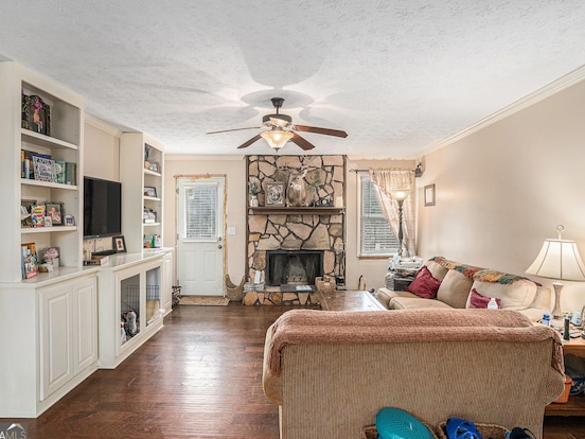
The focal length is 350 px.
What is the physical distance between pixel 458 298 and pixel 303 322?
2.72 metres

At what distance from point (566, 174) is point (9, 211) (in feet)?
13.5

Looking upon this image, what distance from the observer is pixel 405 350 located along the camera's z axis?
159 cm

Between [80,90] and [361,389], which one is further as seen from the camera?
[80,90]

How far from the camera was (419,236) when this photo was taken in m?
5.84

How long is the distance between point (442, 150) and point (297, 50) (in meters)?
3.47

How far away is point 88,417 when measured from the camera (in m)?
2.50

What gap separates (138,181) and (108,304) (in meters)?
1.68

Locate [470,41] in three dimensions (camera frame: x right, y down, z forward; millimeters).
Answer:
(1071, -1070, 2087)

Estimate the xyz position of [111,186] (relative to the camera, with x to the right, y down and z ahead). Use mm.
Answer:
(-2087, -386, 4101)

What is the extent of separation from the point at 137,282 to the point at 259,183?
2.70 metres

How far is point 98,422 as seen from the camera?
244 centimetres

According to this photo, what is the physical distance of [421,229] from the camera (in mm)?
5771

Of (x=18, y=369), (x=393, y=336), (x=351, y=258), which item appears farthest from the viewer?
(x=351, y=258)

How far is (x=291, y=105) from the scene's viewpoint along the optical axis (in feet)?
10.8

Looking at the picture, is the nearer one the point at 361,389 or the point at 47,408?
the point at 361,389

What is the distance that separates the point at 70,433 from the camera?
232 cm

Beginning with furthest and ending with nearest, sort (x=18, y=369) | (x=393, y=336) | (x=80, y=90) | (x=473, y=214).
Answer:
1. (x=473, y=214)
2. (x=80, y=90)
3. (x=18, y=369)
4. (x=393, y=336)

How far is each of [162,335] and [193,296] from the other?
187 centimetres

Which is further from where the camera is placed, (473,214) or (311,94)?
(473,214)

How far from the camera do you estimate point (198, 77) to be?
266 centimetres

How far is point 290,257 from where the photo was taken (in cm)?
606

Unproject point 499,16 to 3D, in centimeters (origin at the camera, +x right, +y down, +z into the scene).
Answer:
(109, -107, 182)
